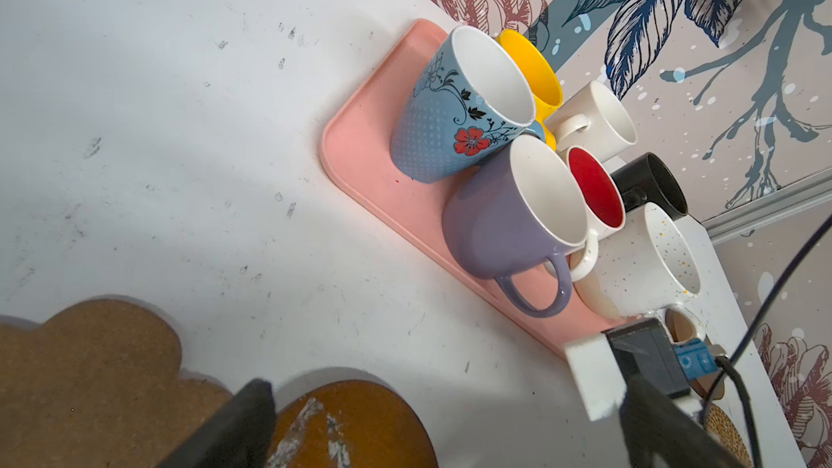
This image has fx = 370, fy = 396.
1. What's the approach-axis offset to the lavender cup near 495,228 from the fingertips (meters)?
0.159
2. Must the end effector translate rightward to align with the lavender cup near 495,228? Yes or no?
yes
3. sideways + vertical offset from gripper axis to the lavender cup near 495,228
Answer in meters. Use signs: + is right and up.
[0.039, -0.056]
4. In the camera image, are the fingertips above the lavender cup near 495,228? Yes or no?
no
